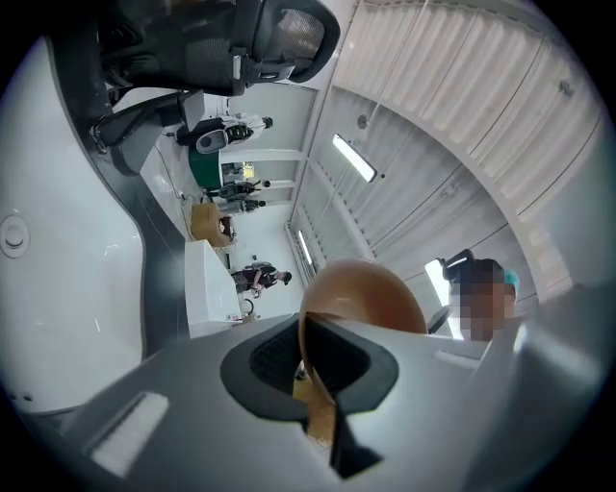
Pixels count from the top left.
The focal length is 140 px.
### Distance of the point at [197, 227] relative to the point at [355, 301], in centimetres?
275.3 centimetres

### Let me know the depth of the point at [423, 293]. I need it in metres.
1.540 metres

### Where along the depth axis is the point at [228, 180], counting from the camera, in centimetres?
324.1 centimetres

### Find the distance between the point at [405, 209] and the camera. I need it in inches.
64.9 inches

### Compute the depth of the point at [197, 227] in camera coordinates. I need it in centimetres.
214.7 centimetres

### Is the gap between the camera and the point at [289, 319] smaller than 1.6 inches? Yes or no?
no

